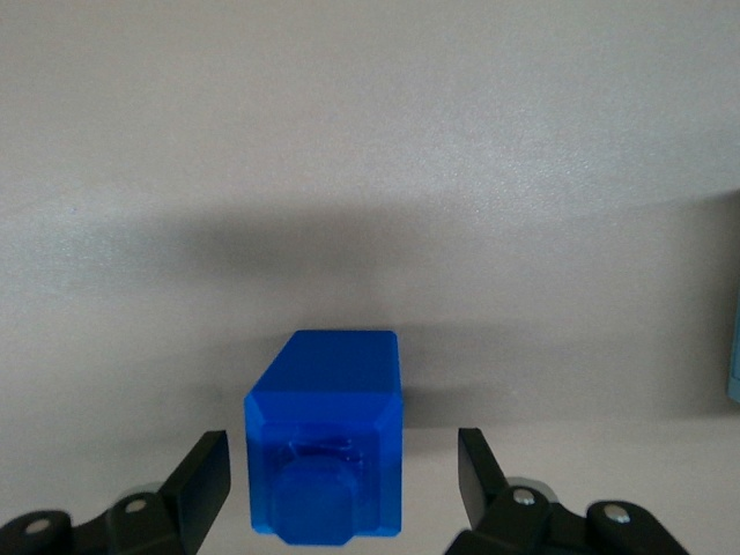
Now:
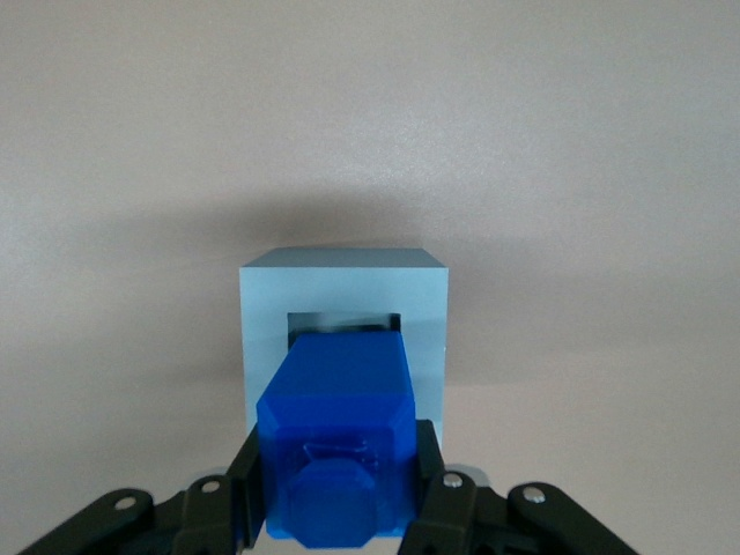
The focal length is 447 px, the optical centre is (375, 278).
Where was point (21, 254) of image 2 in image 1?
[376, 208]
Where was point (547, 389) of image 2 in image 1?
out of view
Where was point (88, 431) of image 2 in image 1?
[438, 465]
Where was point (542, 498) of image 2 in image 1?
on the gripper
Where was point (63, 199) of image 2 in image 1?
[446, 126]
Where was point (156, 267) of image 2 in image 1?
[569, 226]
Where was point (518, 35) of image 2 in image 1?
out of view
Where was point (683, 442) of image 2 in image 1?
out of view
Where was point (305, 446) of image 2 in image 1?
moved
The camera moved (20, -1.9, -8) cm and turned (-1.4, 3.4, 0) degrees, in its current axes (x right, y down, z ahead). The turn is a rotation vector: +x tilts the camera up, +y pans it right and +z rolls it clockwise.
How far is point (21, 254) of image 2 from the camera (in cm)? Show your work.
Match in image 1: (376, 208)
Lens distortion: small
Corrected for the turn = (376, 208) rotated by (1.4, -3.4, 0) degrees = (349, 197)
Parallax in x = 349 − 21 = 328 px
Pixels from centre = 349 − 375 = -26 px
Depth = (focal length × move right − pixels from centre × move ahead) ÷ parallax = (447 × 20 − (-26) × (-8)) ÷ 328 = (8940 − 208) ÷ 328 = 8732 ÷ 328 = 26.6 cm
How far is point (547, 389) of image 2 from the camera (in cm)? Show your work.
Match in image 1: out of view, so can't triangulate
Depth by eye ≈ 28.7 cm
